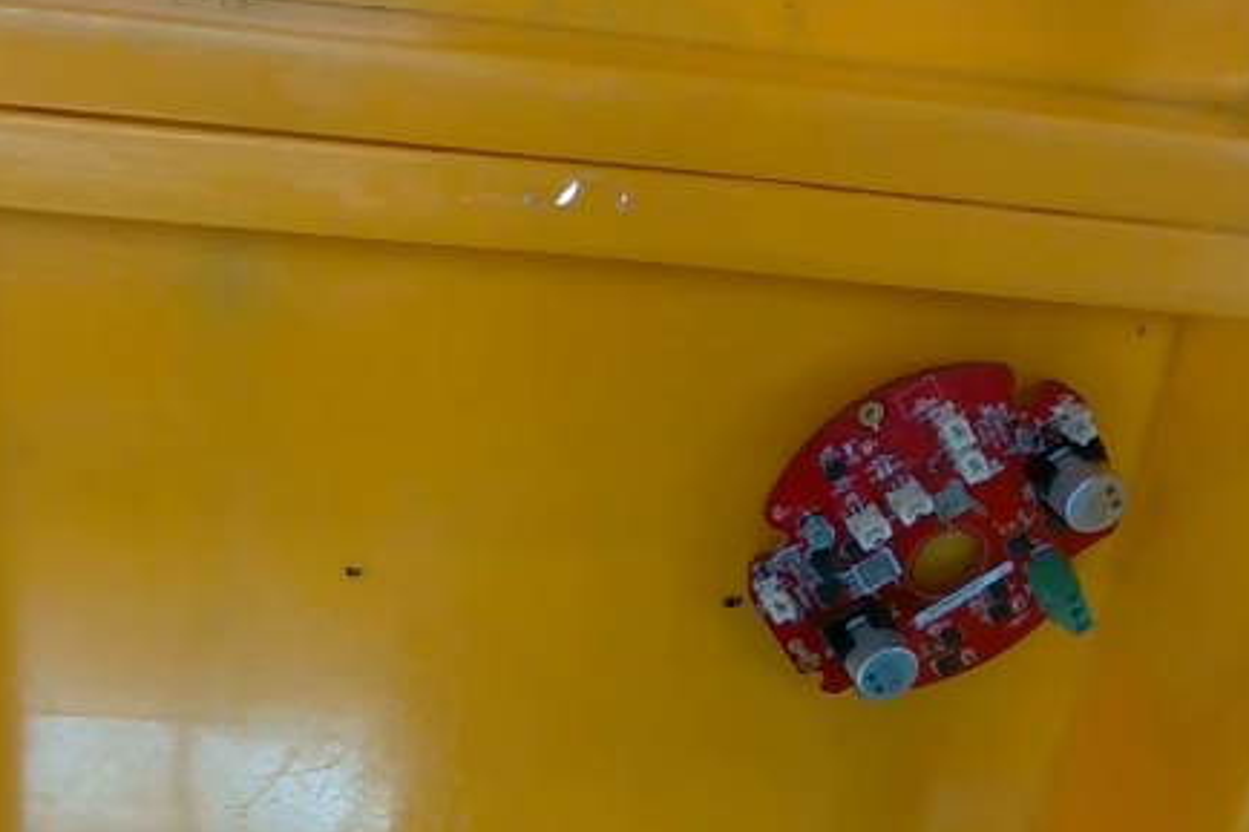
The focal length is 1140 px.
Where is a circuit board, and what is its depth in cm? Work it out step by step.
Position in the image: (861, 522)
Opposite edges: (751, 588), (1107, 464)
Size in pixels = √((1107 − 751)² + (588 − 464)²) = 377 px
True size ≈ 8.7 cm
Depth = focal length × true size ÷ size in pixels = 1140 × 8.7 ÷ 377 = 26.3 cm
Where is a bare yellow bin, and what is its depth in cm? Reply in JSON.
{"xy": [392, 177], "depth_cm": 18.1}
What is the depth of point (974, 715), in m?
0.30
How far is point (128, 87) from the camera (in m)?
0.17
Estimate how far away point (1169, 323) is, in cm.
27.0
